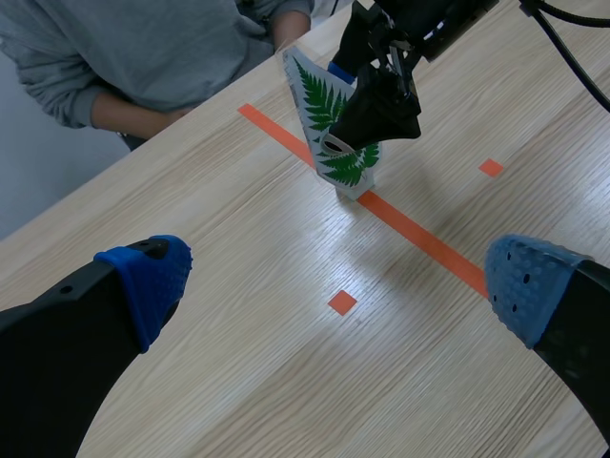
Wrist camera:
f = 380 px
What distance is the spot at pixel (7,219) from the camera at?
103.1 cm
How far is the spot at pixel (183,43) from where the picture was taken?
68.9 cm
How far away does the spot at pixel (233,156) sit from the point where this was shot?
49.5 cm
is the camera less than 30 cm away from the spot at pixel (140,185)
no
